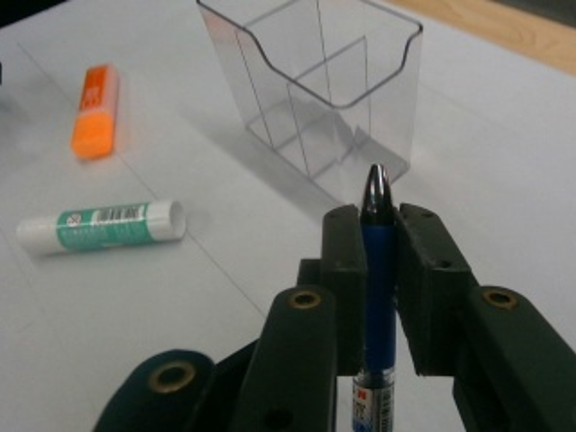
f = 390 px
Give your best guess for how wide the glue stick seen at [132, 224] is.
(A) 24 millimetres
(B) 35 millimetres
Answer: (A)
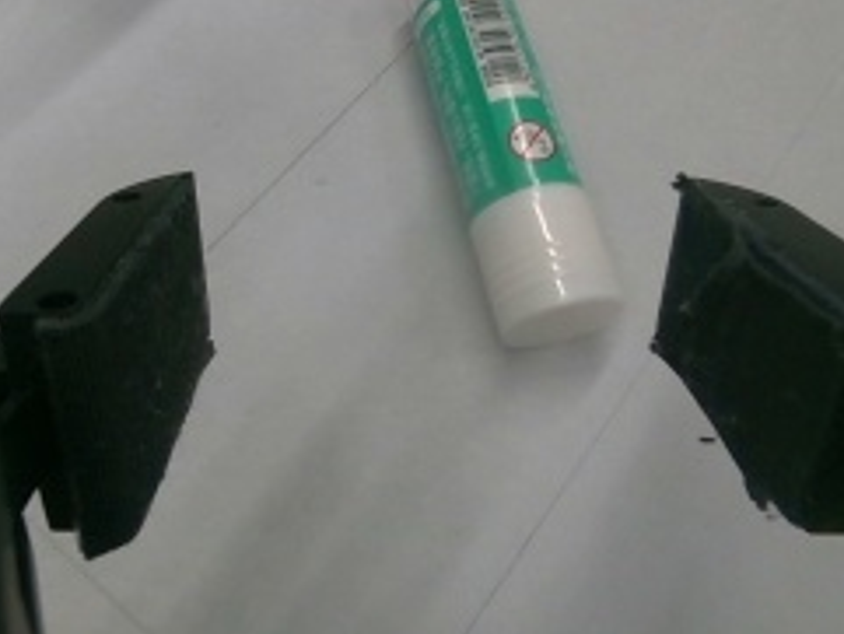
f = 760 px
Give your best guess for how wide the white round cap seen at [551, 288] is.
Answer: 25 millimetres.
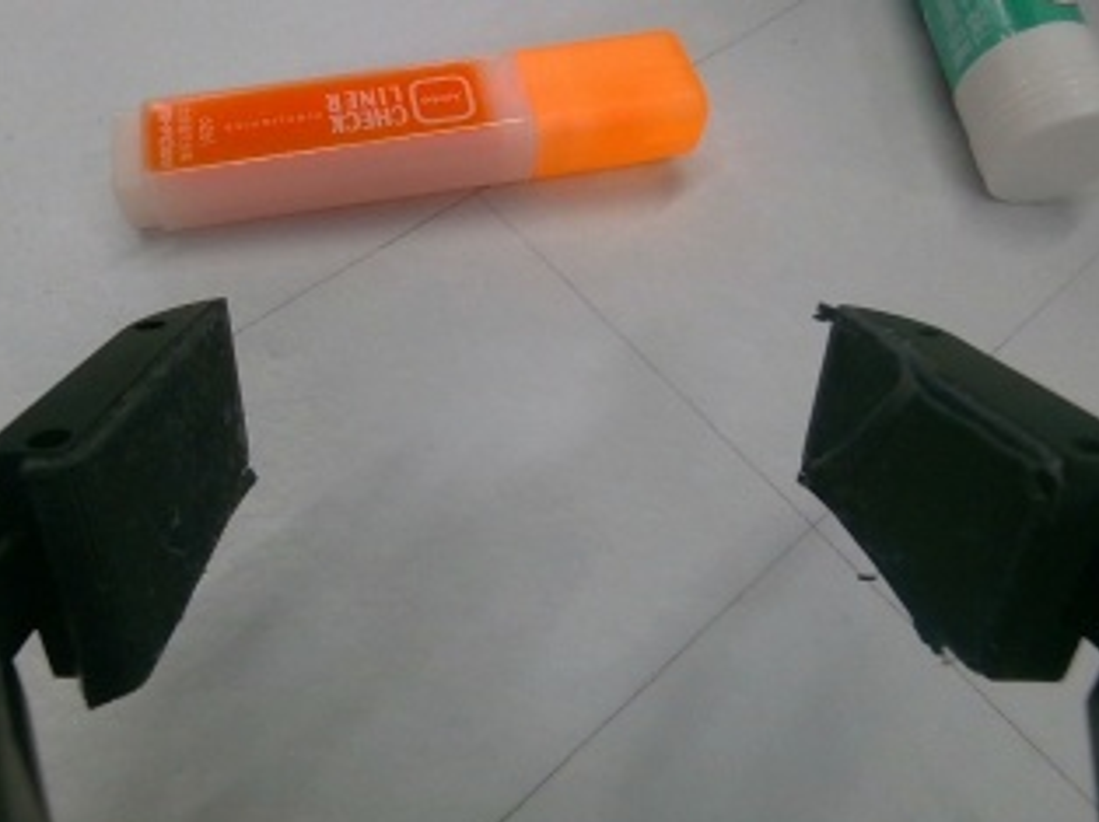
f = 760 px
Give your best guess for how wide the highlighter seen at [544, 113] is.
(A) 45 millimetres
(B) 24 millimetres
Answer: (B)
